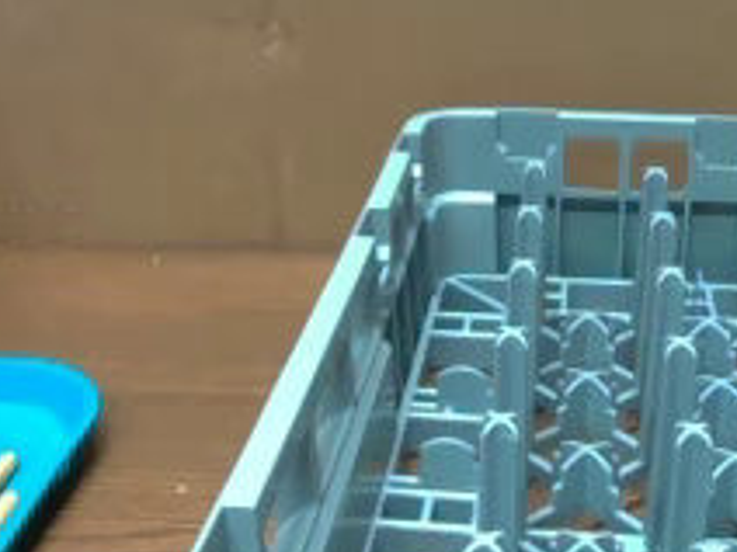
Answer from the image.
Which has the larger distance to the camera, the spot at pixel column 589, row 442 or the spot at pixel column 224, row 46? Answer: The spot at pixel column 224, row 46.
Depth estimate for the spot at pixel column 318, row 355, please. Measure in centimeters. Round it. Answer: 32 cm.
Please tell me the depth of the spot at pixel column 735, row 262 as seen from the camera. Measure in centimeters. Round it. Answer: 53 cm.
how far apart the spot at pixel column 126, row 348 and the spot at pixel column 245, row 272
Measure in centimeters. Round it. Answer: 10 cm.
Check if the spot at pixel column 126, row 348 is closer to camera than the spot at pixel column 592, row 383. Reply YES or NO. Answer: NO.
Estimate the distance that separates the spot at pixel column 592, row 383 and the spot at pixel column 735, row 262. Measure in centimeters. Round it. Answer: 14 cm.
